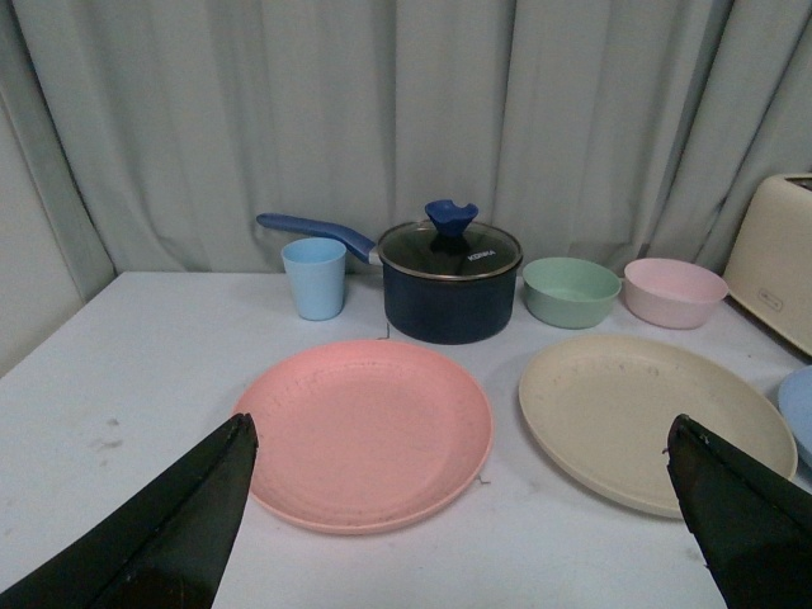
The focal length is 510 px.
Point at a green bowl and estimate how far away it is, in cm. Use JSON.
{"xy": [571, 284], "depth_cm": 67.4}
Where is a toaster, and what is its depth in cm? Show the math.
Pixel: (768, 273)
Edge pixels: (767, 179), (767, 325)
Apparent size = 325 - 179 = 146 px
Real size ≈ 17.6 cm
Distance = focal length · real size / apparent size = 510 · 17.6 / 146 = 61.5 cm
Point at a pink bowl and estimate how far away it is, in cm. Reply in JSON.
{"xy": [661, 279], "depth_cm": 67.8}
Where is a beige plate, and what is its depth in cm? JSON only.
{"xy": [602, 399], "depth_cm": 49.0}
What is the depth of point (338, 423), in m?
0.468
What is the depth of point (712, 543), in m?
0.087
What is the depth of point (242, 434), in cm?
9.4
